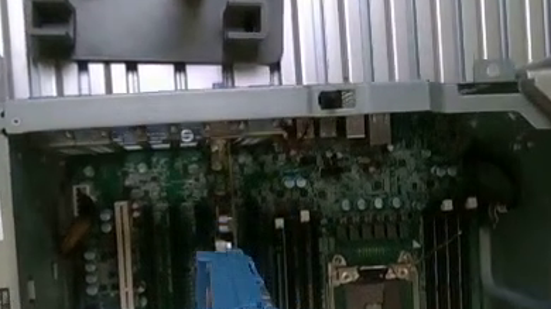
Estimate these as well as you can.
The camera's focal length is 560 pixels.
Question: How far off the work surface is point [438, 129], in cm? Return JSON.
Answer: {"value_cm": 1.8}

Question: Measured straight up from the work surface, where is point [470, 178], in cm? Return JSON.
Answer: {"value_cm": 2.3}

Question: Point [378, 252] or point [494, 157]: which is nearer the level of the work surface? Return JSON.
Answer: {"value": "point [378, 252]"}

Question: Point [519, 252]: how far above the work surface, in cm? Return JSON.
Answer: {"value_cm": 7.4}

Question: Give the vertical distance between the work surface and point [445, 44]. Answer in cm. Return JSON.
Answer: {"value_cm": 0.0}

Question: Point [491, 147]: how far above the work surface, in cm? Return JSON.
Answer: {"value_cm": 4.7}

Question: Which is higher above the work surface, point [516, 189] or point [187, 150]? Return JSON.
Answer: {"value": "point [516, 189]"}

